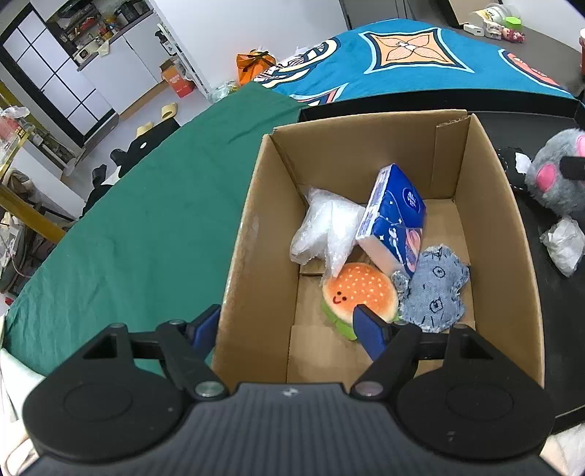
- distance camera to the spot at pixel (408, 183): 0.190 meters
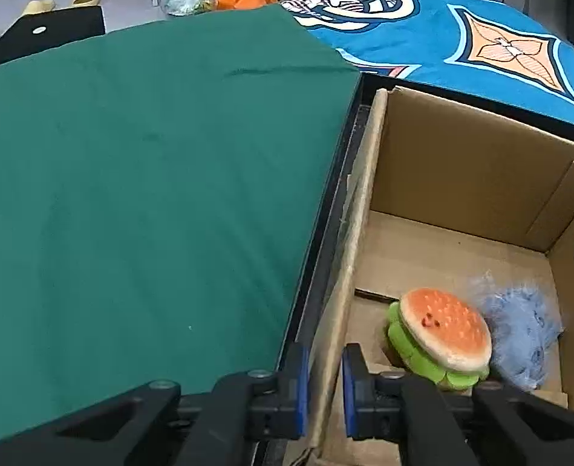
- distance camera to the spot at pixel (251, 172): 0.339 meters
